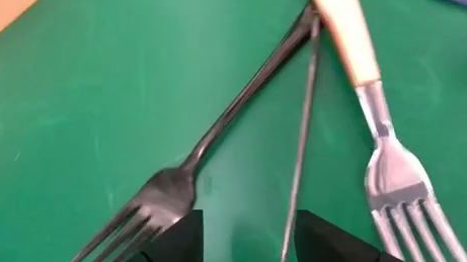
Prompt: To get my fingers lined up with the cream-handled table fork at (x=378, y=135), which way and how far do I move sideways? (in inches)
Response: Right 2 inches

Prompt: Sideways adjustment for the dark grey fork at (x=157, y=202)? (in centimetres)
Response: Left 4 centimetres

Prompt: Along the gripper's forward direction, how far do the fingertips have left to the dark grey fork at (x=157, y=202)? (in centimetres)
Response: 4 centimetres

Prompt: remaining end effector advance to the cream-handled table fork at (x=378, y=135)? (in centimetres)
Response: 4 centimetres

